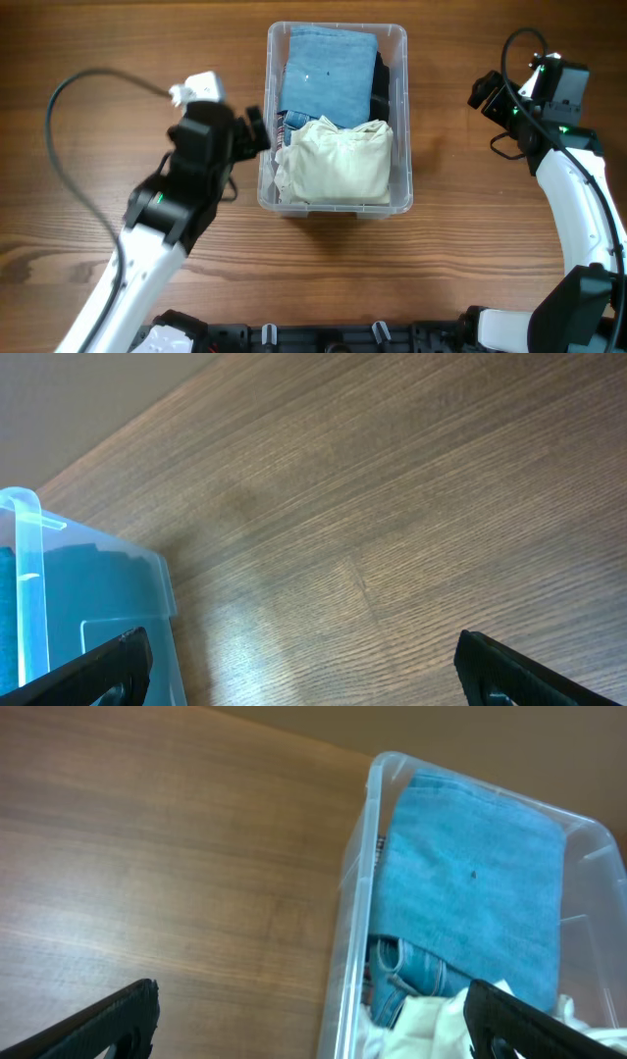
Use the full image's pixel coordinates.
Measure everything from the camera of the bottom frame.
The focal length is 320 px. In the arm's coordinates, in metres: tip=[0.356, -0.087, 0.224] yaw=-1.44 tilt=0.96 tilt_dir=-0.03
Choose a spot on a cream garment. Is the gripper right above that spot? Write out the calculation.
Cream garment: at (430, 1020)
Where the gripper would land: (256, 1032)
Offset right in the image ≈ 0.116 m
Offset up in the image ≈ 0.005 m
Image right, in the arm's axes = (cos(yaw), sin(yaw)) = (cos(-1.44), sin(-1.44)) = (0.130, -0.991)
Image up, in the arm's axes = (-sin(yaw), cos(yaw)) = (0.991, 0.130)
Move = offset right × image right + offset up × image up = 0.116 × (0.130, -0.991) + 0.005 × (0.991, 0.130) = (0.020, -0.114) m
New position = tip + move = (0.356, -0.087) + (0.020, -0.114) = (0.376, -0.201) m
Length of the move = √(0.020² + (-0.114)²) = 0.116 m
Lined up (within 0.02 m)? 0.116 ≥ 0.02, so no
